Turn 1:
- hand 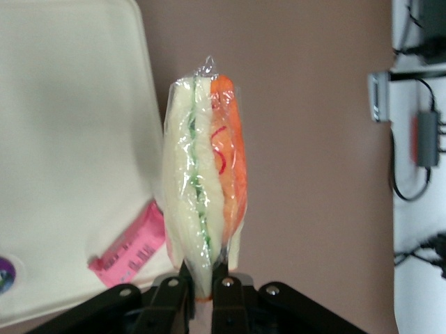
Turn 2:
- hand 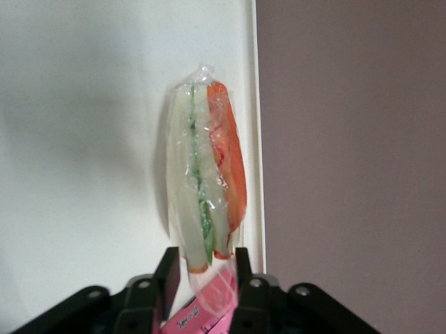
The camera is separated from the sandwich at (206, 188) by 17.0 centimeters.
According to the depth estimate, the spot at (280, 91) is 25.3 centimeters from the camera.
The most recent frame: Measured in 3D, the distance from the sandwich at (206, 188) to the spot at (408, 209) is 29.2 centimeters.
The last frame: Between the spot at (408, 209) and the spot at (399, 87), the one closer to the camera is the spot at (399, 87).
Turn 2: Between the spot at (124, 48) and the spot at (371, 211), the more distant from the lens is the spot at (371, 211).
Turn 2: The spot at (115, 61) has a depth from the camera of 21.0 centimeters.
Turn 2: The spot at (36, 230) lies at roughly 22.0 centimeters from the camera.
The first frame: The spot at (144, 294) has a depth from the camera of 10.4 centimeters.
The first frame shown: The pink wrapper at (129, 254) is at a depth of 32.9 centimeters.
